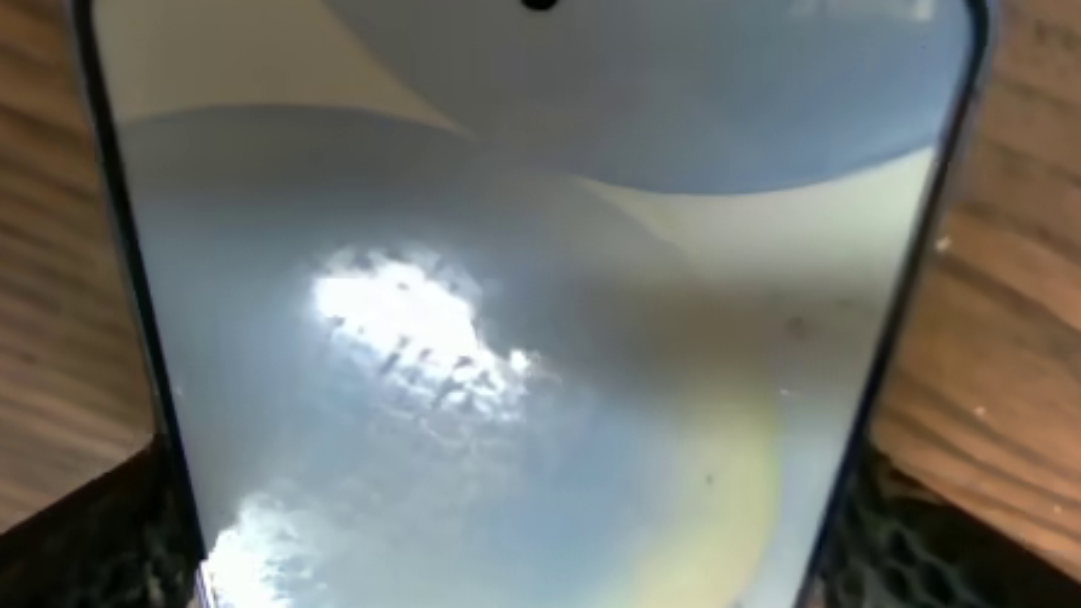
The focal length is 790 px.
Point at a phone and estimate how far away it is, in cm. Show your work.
Pixel: (534, 260)
Opposite edges: (129, 276), (914, 276)
Apparent span = 914 - 129 = 785 px
True span ≈ 7.8 cm
Distance = focal length × true span / apparent span = 790 × 7.8 / 785 = 7.8 cm
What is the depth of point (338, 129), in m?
0.069
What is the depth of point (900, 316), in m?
0.084
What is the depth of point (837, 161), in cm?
7.1
